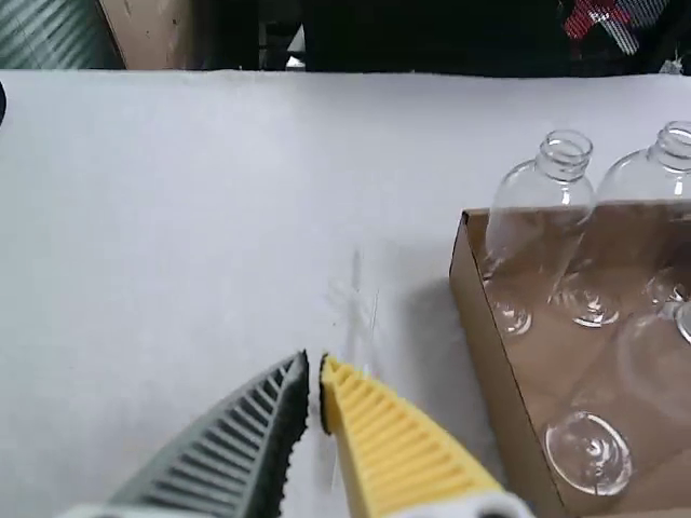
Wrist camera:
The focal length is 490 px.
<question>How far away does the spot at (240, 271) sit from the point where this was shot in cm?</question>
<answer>I'd estimate 29 centimetres.</answer>
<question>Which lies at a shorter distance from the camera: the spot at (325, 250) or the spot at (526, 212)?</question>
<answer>Going with the spot at (526, 212).</answer>
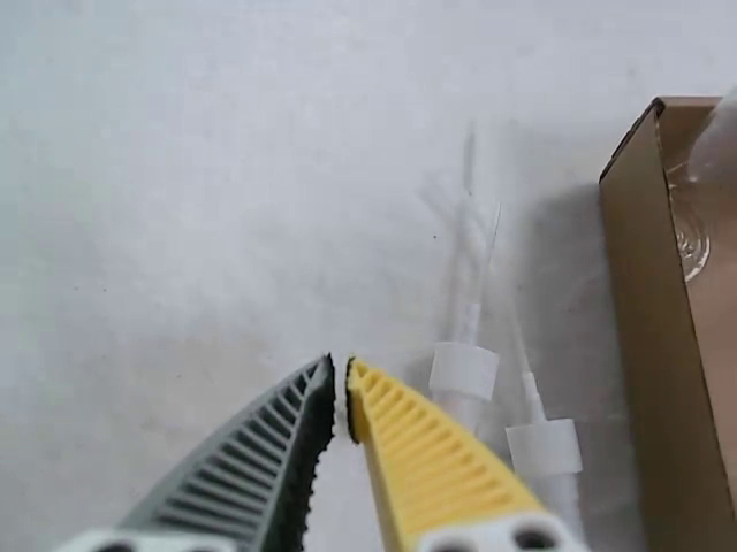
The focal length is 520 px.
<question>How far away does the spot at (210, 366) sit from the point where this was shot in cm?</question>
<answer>I'd estimate 19 centimetres.</answer>
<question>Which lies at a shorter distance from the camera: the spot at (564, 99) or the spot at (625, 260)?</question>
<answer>Going with the spot at (625, 260).</answer>
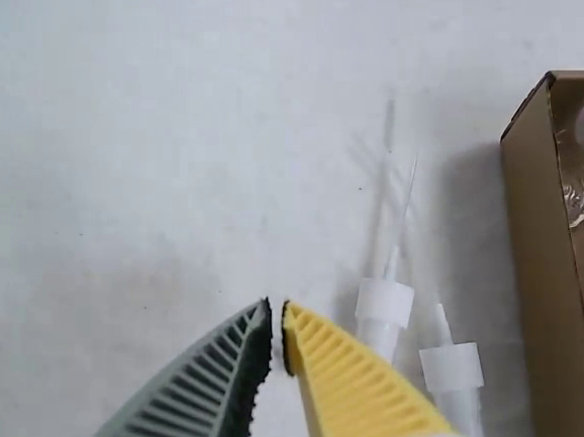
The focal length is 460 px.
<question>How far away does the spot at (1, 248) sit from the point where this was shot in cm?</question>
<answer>I'd estimate 21 centimetres.</answer>
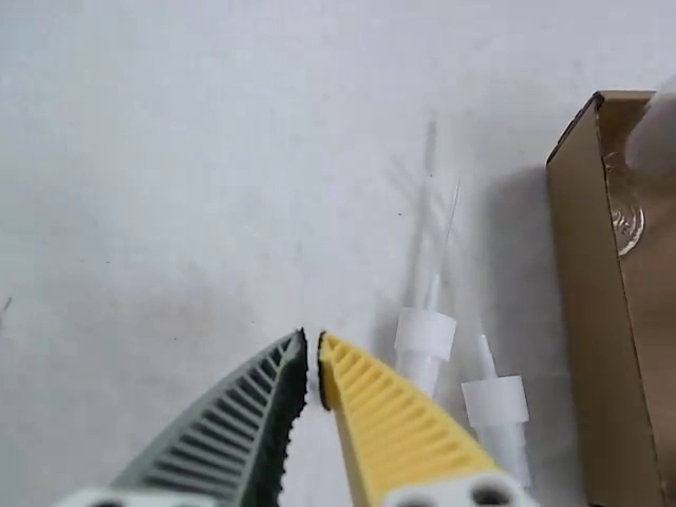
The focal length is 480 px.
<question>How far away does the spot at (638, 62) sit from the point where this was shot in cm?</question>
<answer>I'd estimate 24 centimetres.</answer>
